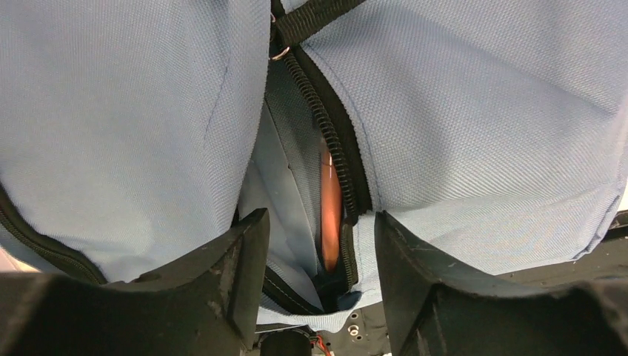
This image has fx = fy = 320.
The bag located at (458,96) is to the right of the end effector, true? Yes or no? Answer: yes
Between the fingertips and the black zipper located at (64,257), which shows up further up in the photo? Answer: the fingertips
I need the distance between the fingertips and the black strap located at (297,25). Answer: 84 millimetres
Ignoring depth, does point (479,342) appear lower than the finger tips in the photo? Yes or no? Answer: yes
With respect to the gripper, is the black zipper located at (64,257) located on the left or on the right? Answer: left
